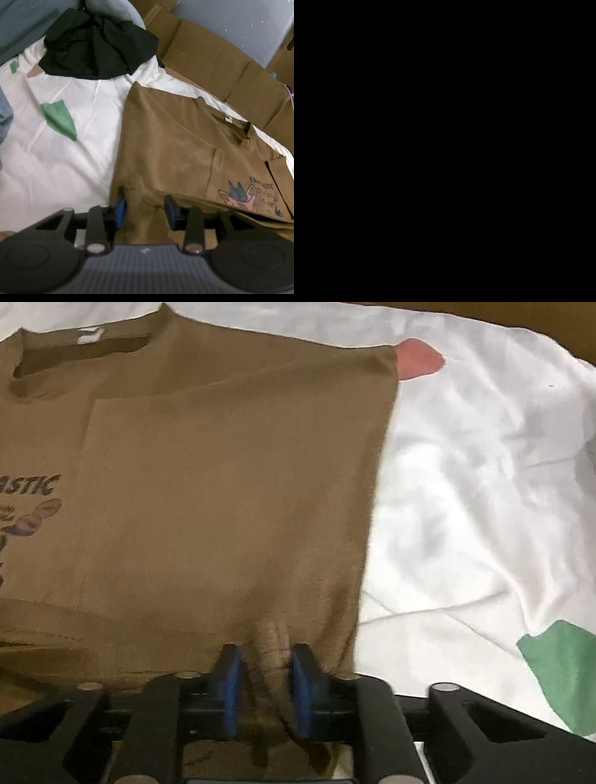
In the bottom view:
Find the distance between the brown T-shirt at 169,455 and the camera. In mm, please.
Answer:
247
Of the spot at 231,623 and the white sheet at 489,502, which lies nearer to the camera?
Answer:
spot at 231,623
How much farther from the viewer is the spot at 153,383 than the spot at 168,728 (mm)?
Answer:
226
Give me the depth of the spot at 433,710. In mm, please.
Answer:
85
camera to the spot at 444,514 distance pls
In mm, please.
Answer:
217
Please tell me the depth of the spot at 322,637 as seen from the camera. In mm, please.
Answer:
176
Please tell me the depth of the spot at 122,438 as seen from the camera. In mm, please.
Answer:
262
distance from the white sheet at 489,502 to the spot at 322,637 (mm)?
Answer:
114
